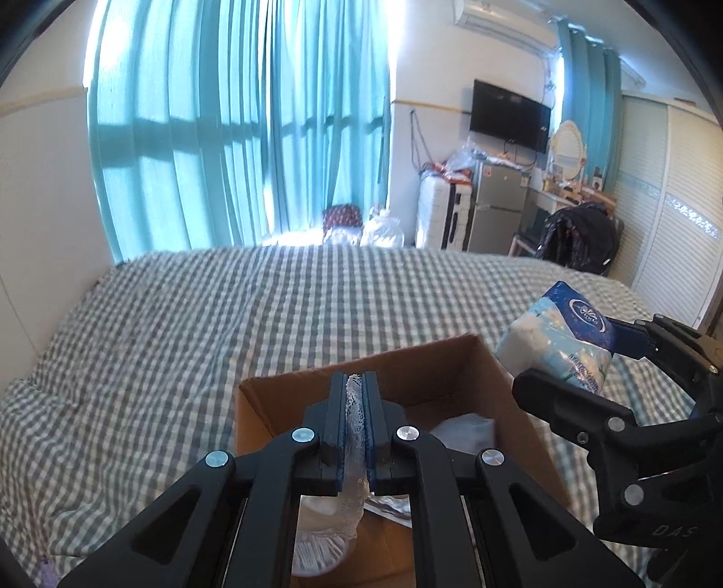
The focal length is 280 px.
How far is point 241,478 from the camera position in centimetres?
6.0

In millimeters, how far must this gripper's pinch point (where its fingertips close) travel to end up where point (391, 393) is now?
144

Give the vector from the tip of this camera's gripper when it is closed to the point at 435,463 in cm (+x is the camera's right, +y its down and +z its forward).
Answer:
(2.1, 0.3, -7.1)

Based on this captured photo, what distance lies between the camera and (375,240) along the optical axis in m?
1.511

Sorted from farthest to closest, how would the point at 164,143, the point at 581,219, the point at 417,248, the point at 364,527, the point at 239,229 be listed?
the point at 239,229, the point at 581,219, the point at 164,143, the point at 417,248, the point at 364,527

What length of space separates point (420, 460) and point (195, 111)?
1.315 meters

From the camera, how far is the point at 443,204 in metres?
1.593

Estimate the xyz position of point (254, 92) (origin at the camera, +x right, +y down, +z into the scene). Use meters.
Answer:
(-0.643, -1.446, 1.340)

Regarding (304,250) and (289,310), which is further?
(304,250)

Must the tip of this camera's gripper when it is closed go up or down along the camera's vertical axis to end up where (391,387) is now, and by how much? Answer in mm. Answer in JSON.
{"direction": "down", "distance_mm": 38}

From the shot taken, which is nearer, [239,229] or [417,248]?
[417,248]

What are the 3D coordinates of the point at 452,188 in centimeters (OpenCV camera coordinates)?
(62.5, -75.1, 151.9)

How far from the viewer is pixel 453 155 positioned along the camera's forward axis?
1704 mm

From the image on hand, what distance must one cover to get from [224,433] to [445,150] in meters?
2.145

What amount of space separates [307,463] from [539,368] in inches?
3.35

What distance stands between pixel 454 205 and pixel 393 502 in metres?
1.726

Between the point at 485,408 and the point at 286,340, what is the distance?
0.257 m

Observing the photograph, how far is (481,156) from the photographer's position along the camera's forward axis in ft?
5.006

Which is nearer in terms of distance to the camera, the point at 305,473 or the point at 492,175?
the point at 305,473

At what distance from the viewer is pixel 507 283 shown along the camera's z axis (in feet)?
1.469

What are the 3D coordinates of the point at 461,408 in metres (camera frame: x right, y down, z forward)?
(0.119, 0.106, 0.272)

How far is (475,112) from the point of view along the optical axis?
1.470m

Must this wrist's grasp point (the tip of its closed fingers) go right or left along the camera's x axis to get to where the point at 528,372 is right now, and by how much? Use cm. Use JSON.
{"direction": "right", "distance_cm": 6.5}

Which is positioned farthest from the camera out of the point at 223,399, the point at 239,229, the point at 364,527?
the point at 239,229

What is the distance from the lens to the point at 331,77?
1515 mm

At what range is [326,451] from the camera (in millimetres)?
71

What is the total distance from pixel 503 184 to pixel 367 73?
126.6cm
